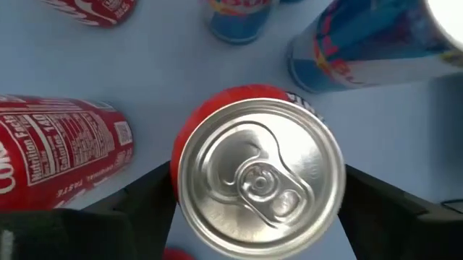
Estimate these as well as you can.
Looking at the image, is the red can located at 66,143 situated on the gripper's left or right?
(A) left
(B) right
(A) left
